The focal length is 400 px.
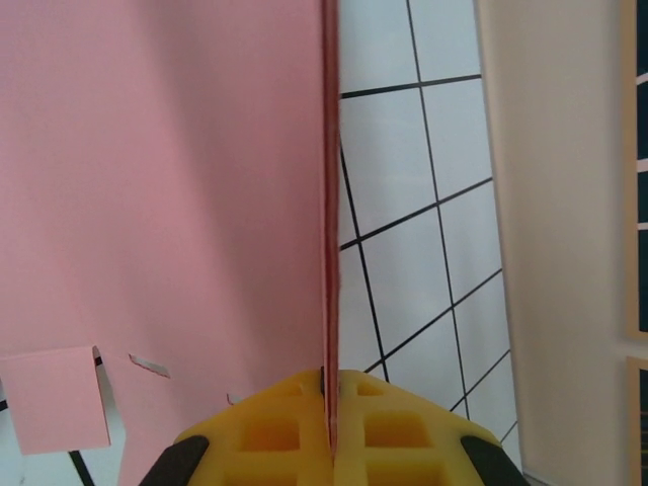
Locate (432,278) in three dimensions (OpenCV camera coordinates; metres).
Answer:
(0.096, 0.028, 0.352)

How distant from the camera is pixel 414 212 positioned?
0.329 meters

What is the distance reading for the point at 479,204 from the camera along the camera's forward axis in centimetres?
39.3

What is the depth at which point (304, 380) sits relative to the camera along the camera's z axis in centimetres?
8.3

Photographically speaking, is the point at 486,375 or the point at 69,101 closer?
the point at 69,101

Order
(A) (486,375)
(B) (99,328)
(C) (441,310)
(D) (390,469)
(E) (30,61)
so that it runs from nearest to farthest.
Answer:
(D) (390,469) < (E) (30,61) < (B) (99,328) < (C) (441,310) < (A) (486,375)

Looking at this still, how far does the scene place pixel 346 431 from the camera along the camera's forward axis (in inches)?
2.51

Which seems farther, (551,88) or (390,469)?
(551,88)

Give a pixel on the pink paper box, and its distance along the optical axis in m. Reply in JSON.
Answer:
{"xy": [172, 203], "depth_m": 0.159}

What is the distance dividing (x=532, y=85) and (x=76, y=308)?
1.372ft

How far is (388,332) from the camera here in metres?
0.319

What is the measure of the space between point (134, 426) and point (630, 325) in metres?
0.445

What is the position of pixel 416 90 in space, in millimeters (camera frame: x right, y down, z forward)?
(75, -126, 321)

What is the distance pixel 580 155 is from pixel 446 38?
170mm

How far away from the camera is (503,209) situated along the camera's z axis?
1.405 ft

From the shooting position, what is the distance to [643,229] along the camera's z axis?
0.360 metres

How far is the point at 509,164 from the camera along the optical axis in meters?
0.417

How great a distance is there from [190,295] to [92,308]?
0.130 feet
